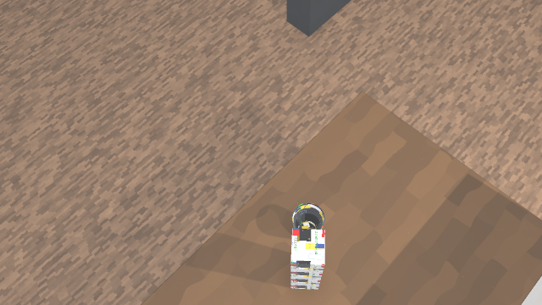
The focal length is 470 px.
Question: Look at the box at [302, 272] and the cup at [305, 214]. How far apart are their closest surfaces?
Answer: About 33 millimetres.

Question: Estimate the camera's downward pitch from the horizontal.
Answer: About 63 degrees.

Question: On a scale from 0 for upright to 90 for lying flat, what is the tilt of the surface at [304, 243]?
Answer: About 90 degrees.

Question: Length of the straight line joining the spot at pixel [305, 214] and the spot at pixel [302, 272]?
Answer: About 207 millimetres.

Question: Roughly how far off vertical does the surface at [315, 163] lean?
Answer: About 90 degrees.

